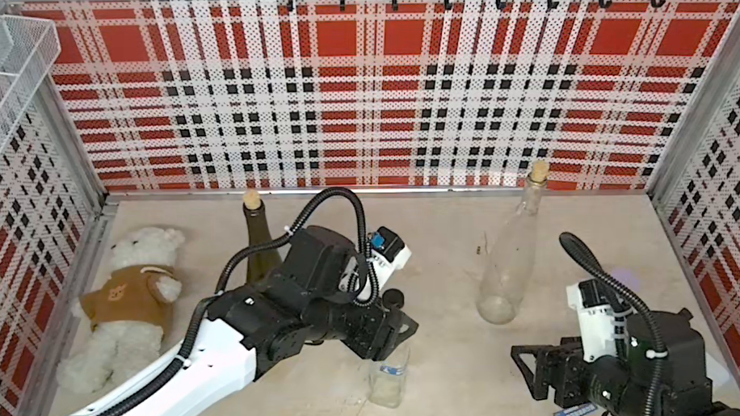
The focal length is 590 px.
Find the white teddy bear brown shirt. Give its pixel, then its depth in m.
(127, 316), 0.972 m
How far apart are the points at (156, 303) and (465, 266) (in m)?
0.56
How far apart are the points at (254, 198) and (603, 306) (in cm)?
43.7
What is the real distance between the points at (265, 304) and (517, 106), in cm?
76.5
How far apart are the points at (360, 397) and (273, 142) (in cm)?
54.8
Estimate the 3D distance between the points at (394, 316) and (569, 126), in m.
0.69
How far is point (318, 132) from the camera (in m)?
1.18
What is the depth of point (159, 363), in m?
0.51
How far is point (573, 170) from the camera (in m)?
1.26
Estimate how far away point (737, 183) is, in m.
1.02
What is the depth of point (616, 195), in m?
1.26
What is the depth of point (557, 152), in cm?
122.1
